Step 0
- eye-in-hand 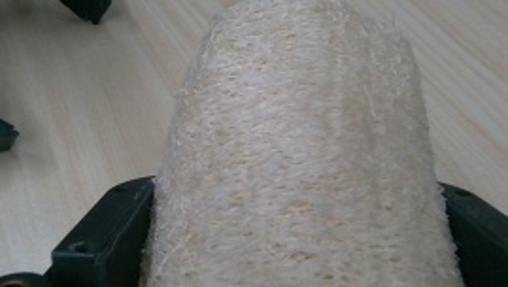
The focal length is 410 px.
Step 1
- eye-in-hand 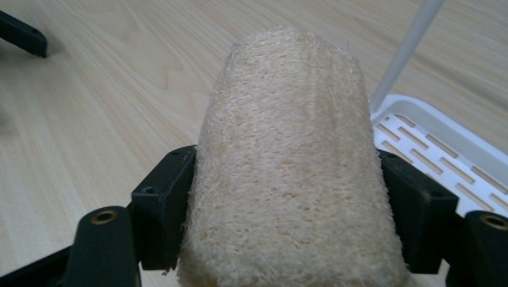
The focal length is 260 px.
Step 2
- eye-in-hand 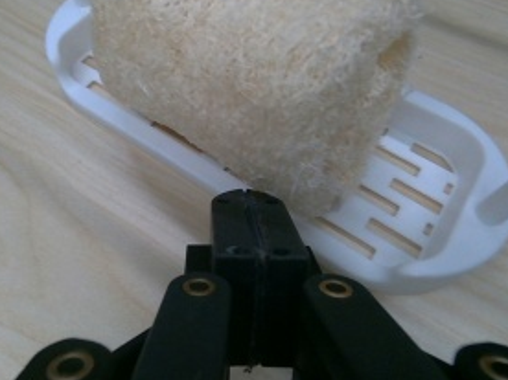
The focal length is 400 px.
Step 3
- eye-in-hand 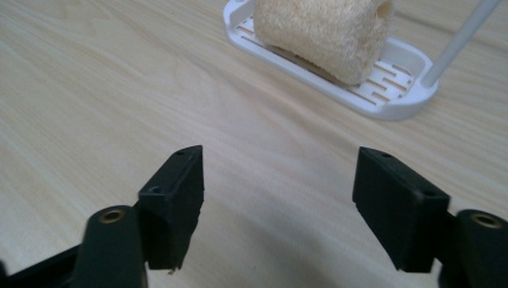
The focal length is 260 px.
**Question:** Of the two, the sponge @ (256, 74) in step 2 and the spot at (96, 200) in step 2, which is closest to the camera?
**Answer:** The sponge @ (256, 74) in step 2

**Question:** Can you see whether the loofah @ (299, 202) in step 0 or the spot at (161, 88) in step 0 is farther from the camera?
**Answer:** The spot at (161, 88) in step 0

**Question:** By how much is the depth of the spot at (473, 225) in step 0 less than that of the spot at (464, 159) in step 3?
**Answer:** 8.3 centimetres

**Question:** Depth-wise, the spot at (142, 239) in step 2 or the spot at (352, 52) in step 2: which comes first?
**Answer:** The spot at (352, 52) in step 2

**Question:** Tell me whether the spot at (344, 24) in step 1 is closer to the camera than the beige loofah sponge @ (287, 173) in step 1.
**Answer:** No

